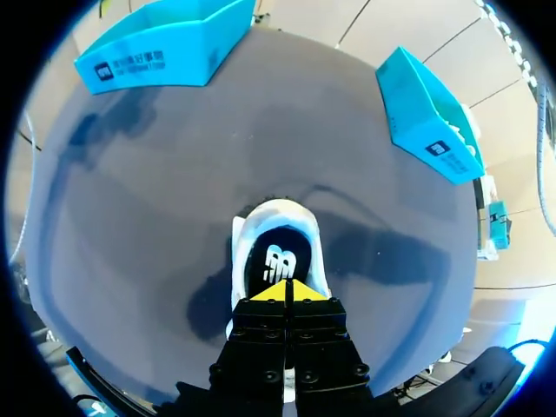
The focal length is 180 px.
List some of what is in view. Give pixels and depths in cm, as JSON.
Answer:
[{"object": "dark insole", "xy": [275, 260], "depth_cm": 16.6}]

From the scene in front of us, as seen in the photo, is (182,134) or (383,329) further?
(383,329)

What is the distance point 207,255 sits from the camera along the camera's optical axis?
0.218 m

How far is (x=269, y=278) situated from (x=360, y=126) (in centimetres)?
33.6

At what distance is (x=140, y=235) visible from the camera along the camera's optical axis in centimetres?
19.2

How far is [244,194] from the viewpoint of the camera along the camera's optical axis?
24.5cm

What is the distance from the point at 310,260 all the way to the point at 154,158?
0.262m

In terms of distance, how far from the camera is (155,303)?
0.183 m

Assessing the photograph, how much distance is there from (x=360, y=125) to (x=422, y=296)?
1.379ft

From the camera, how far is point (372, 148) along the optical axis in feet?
1.072

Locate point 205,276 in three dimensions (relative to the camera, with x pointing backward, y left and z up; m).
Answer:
(-0.213, 0.112, -0.083)

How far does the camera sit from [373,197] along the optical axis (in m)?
0.307

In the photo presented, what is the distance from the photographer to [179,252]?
0.682 feet

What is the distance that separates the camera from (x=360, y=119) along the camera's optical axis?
13.12 inches

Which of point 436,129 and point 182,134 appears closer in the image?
point 182,134

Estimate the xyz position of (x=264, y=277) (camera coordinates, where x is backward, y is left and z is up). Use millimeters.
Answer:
(-164, 24, -60)

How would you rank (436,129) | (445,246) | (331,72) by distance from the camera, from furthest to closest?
(445,246), (331,72), (436,129)

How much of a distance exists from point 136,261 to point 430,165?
0.673m
